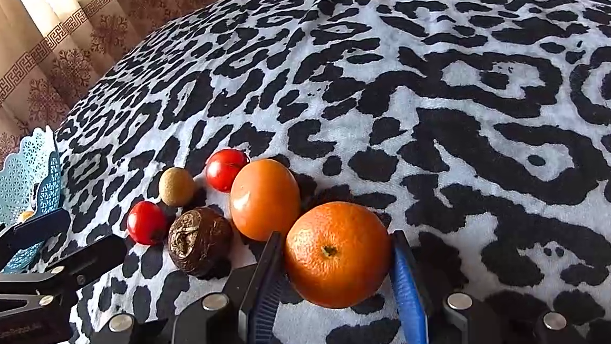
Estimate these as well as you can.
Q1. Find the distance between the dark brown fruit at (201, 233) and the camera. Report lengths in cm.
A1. Approx. 15.6 cm.

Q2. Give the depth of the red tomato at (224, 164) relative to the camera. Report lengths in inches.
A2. Approx. 7.3 in.

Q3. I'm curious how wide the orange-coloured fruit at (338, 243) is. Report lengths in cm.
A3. Approx. 3.6 cm.

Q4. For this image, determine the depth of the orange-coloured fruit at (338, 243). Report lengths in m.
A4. Approx. 0.102 m.

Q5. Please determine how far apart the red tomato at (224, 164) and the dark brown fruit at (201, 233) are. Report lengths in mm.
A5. Approx. 46 mm.

